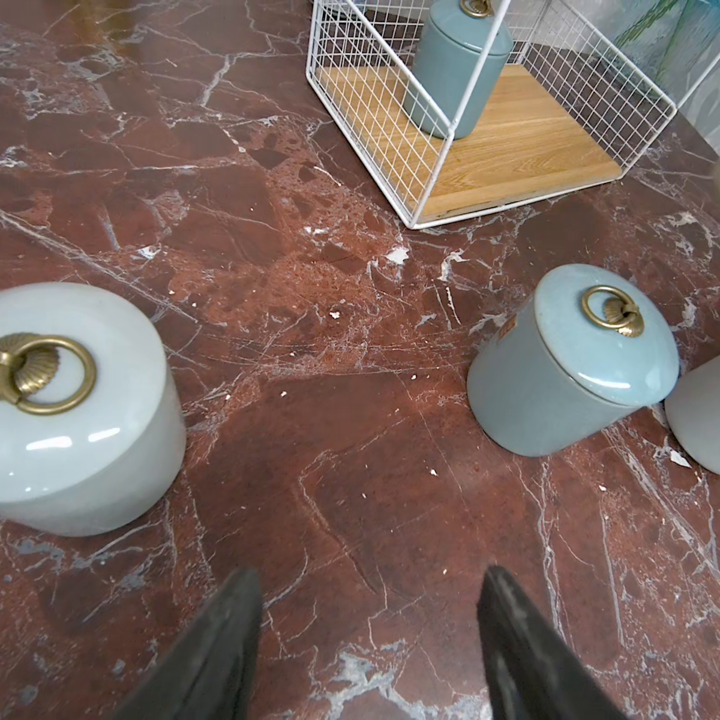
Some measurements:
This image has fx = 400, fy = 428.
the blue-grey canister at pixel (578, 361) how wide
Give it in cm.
7.4
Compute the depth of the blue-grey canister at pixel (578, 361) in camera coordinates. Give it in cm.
19.0
